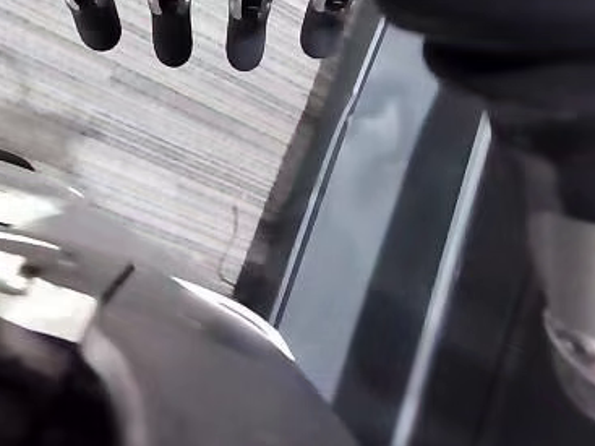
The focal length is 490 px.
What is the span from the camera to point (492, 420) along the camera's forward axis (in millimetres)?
676

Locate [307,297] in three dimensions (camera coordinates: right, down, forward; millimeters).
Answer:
(9, 80, 556)

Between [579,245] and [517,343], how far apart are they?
0.646m

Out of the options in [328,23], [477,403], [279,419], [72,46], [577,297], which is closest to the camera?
[577,297]

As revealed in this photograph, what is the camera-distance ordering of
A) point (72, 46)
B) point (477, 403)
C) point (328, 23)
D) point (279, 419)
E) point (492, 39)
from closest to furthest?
1. point (492, 39)
2. point (279, 419)
3. point (328, 23)
4. point (72, 46)
5. point (477, 403)

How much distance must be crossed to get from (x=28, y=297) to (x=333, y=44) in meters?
0.121

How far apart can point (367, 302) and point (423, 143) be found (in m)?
0.203

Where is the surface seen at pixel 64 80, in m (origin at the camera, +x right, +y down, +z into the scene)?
(-0.272, -0.166, 0.531)

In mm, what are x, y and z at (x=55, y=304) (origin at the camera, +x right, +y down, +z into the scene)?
(-65, 22, 128)

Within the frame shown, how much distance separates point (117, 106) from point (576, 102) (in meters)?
0.572

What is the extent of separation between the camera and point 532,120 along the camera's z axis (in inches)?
2.91

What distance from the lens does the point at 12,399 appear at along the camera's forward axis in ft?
0.320

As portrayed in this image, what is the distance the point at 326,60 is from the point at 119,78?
0.296 m

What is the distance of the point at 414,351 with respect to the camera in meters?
0.625

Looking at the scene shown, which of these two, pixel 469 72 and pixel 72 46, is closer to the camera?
pixel 469 72

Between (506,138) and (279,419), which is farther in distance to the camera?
(279,419)

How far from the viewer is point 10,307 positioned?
122 mm

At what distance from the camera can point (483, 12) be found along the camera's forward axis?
62 mm

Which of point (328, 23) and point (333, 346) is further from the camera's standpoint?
point (333, 346)

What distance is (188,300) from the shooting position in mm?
163

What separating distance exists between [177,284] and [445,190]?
0.507 m

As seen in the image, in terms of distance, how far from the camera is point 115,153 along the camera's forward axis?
570 millimetres

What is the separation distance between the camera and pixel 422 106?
615 millimetres
